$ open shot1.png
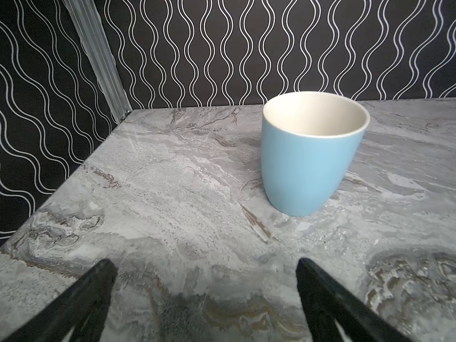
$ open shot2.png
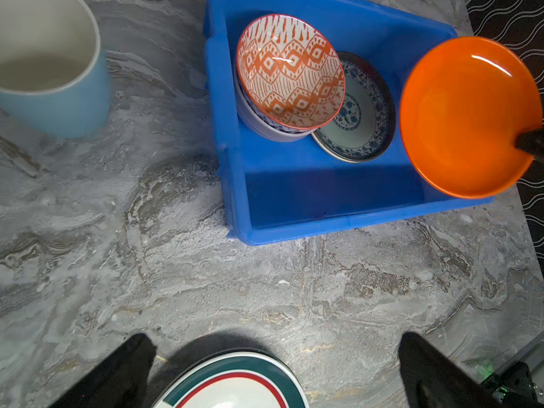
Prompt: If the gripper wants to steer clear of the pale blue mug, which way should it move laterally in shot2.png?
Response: right

